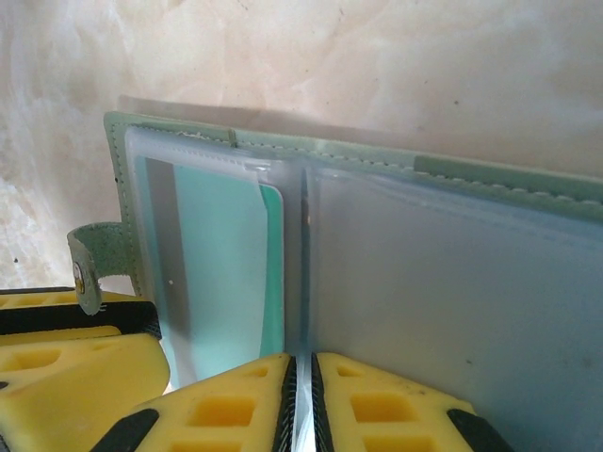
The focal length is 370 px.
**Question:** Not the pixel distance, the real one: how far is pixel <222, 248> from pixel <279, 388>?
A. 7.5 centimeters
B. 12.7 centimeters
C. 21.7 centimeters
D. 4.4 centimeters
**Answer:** D

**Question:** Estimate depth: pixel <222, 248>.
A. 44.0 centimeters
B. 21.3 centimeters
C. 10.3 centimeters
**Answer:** C

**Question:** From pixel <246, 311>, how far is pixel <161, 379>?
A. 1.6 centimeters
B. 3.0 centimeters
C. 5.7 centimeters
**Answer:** B

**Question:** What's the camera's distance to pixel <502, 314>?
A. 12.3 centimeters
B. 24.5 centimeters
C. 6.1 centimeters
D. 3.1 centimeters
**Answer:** C

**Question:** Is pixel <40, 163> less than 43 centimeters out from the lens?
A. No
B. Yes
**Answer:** B

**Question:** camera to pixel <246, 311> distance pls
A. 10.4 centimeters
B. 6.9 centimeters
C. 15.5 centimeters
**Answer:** A

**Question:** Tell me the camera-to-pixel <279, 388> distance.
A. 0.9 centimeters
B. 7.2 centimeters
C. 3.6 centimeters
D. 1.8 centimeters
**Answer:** B

